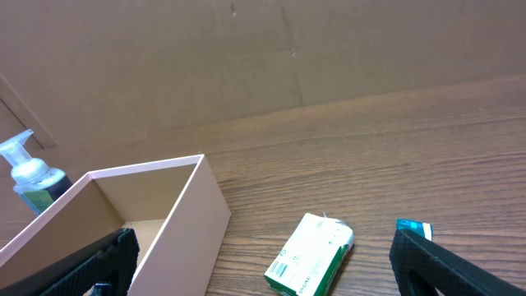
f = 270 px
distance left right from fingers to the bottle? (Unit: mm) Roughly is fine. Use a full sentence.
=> Measured sideways from the fingers, the position of the bottle is 330mm left.
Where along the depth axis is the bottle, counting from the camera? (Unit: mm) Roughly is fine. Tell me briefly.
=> From the lens, the bottle is about 399mm away.
